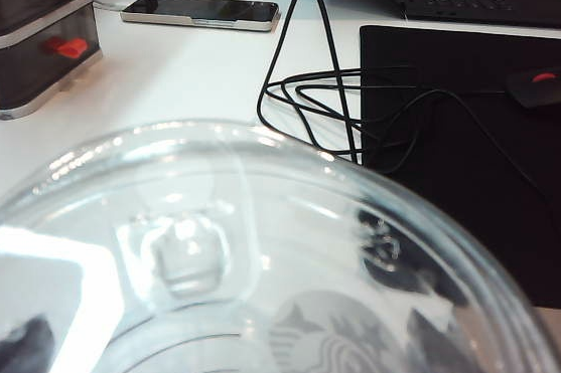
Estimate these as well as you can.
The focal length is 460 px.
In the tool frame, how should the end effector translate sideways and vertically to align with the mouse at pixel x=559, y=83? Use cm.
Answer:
21.2 centimeters right and 3.9 centimeters down
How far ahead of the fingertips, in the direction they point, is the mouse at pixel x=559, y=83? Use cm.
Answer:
24.5 centimeters
